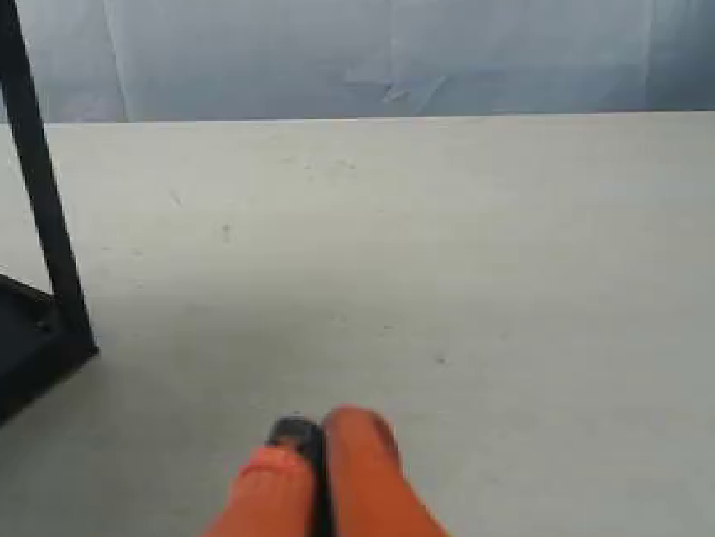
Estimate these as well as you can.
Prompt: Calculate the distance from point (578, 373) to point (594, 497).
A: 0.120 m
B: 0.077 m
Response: B: 0.077 m

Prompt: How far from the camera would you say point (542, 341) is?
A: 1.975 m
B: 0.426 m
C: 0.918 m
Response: B: 0.426 m

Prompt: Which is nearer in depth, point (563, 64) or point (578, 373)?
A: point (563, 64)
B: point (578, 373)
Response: B: point (578, 373)

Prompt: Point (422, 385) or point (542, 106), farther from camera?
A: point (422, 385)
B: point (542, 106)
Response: B: point (542, 106)

